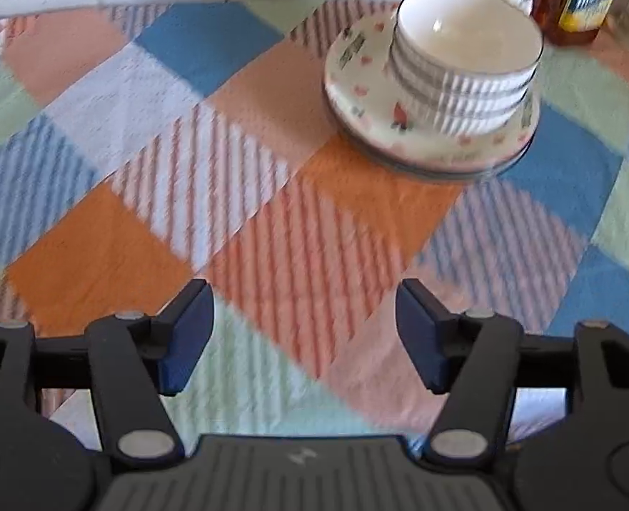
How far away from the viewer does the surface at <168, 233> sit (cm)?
40.6 centimeters.
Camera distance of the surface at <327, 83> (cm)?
45.4 centimeters.
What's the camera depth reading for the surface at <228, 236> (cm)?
40.8 centimeters.
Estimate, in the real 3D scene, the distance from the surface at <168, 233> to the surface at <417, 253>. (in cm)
19.6 centimeters.
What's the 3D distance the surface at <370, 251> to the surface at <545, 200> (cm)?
17.4 centimeters.
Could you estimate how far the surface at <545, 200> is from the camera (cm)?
44.8 centimeters.
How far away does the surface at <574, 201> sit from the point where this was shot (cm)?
45.0 centimeters.
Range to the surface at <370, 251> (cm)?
41.4 centimeters.
